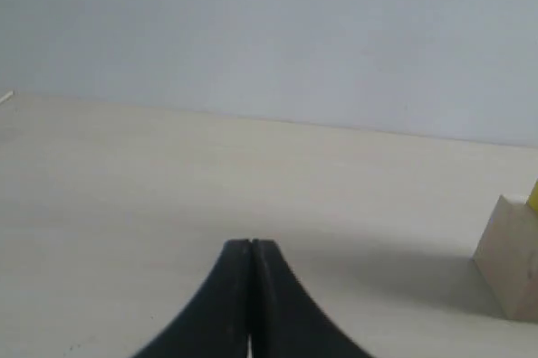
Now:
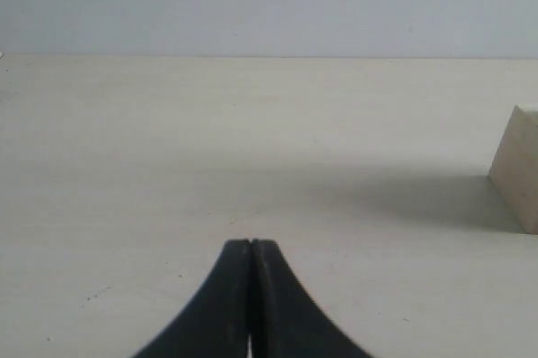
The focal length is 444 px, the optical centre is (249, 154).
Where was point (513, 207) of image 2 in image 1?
[497, 293]
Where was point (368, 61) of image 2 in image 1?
[363, 134]
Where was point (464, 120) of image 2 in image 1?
[452, 201]
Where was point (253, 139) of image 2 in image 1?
[249, 200]
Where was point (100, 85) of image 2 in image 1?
[106, 133]
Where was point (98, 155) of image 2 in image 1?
[97, 202]
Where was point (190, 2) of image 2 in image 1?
[201, 63]
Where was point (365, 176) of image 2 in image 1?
[355, 248]
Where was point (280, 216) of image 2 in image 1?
hidden
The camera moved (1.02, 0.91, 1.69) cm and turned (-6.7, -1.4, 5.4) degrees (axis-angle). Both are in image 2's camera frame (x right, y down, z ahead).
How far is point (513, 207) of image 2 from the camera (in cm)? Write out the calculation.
Same point in image 1: (497, 293)
Lens distortion: small
Corrected for the turn = (497, 293) rotated by (6.7, 1.4, -5.4) degrees = (514, 216)
Disparity in y = 216 − 207 = 9 px, too small to triangulate
Depth ≈ 38.5 cm
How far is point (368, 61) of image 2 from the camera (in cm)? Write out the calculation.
Same point in image 1: (363, 134)
Lens distortion: small
Corrected for the turn = (363, 134) rotated by (6.7, 1.4, -5.4) degrees = (371, 70)
Disparity in y = 70 − 61 = 9 px, too small to triangulate
Depth ≈ 65.6 cm
